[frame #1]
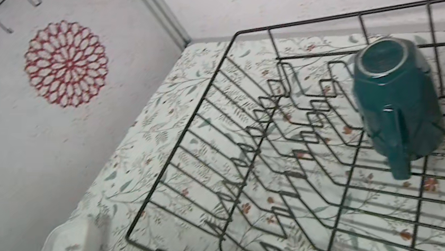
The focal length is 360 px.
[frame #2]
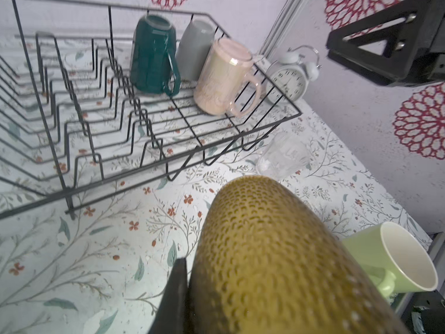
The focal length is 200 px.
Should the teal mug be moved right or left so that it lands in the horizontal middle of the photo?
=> Right
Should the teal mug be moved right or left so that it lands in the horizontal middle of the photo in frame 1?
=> Left
